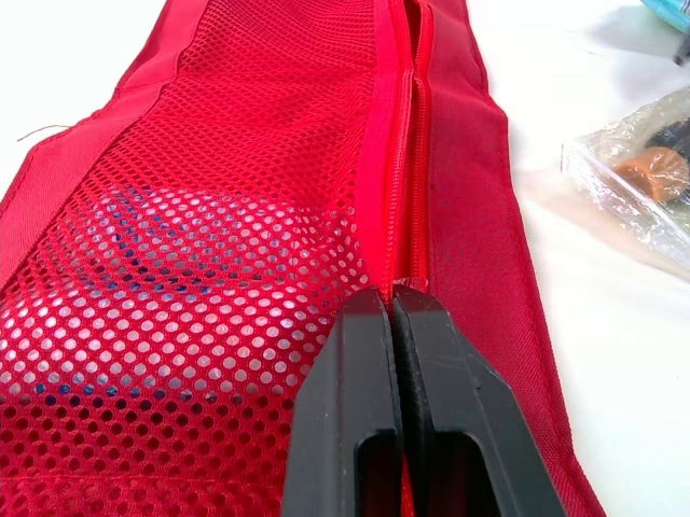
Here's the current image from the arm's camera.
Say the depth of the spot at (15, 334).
10.2 centimeters
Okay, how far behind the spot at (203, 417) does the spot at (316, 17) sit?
11.1 centimeters
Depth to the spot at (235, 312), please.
10.5 centimeters
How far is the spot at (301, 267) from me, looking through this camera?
11.4 centimeters
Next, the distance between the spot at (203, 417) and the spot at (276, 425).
1.7 centimeters
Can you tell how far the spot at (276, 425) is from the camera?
9.4 centimeters
